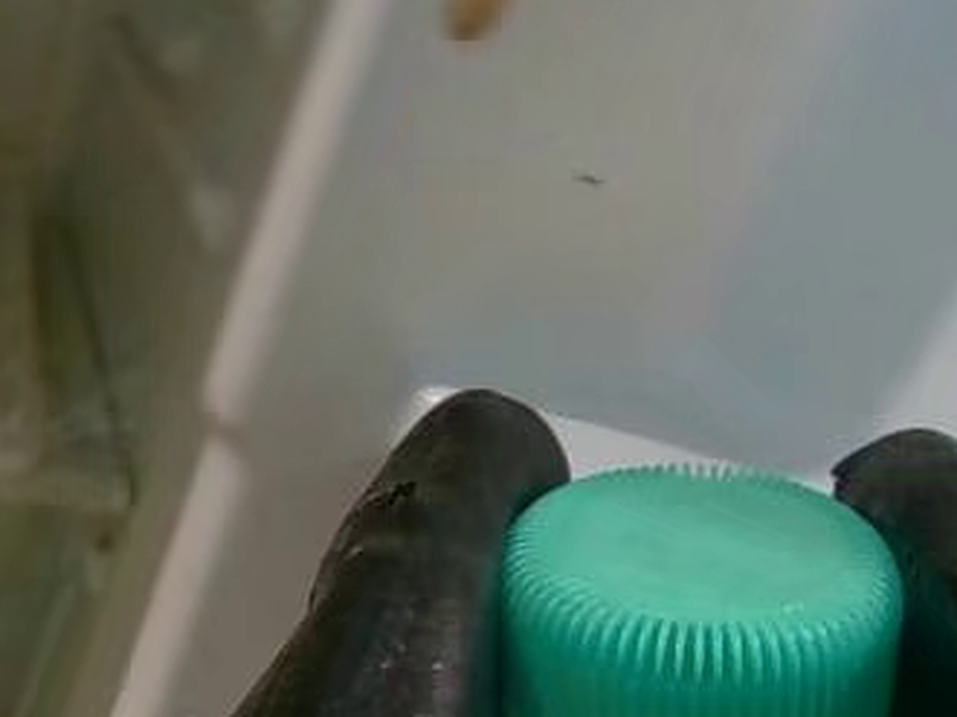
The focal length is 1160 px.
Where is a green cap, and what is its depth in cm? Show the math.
Position in the image: (700, 616)
Edge pixels: (506, 652), (891, 668)
Span in the image = √((891 - 506)² + (668 - 652)²) = 385 px
Physical span ≈ 2.6 cm
Depth = focal length · physical span / span in the image = 1160 · 2.6 / 385 = 7.8 cm
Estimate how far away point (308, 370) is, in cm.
12.1
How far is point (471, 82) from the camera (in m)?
0.12
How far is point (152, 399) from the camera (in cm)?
34.2
